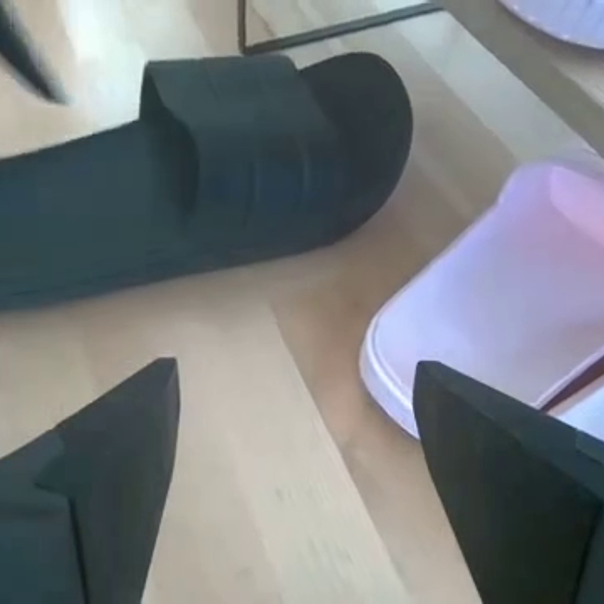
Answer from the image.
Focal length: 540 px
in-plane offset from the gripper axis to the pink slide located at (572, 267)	15.4 centimetres right / 2.6 centimetres down
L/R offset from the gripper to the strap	1.7 centimetres left
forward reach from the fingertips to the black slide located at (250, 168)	18.0 centimetres
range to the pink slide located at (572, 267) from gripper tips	22.9 centimetres
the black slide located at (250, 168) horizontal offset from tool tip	1.1 centimetres left
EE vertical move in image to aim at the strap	up
